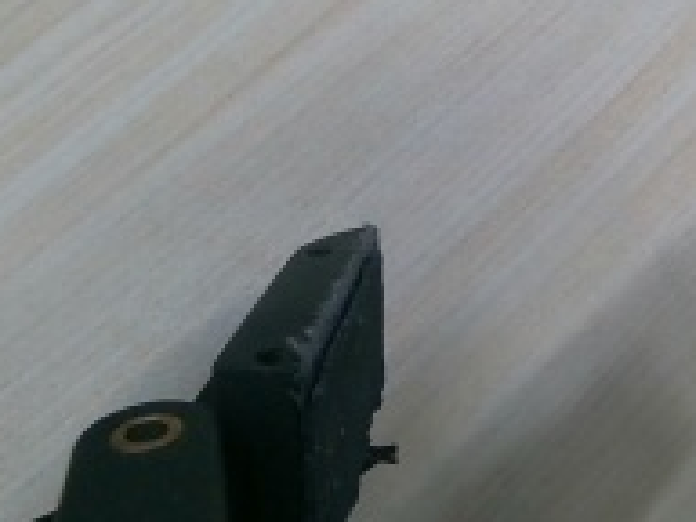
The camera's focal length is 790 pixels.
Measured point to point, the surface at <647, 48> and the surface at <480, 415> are 74 millimeters apart.
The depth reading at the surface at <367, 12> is 146 millimeters.
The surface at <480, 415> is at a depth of 123 millimeters.
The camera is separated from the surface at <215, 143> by 142 millimeters.
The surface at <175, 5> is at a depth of 151 millimeters.
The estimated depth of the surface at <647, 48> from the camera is 138 millimeters.
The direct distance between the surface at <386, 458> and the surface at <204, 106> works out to 68 millimeters.
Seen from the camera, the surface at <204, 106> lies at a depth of 145 millimeters.
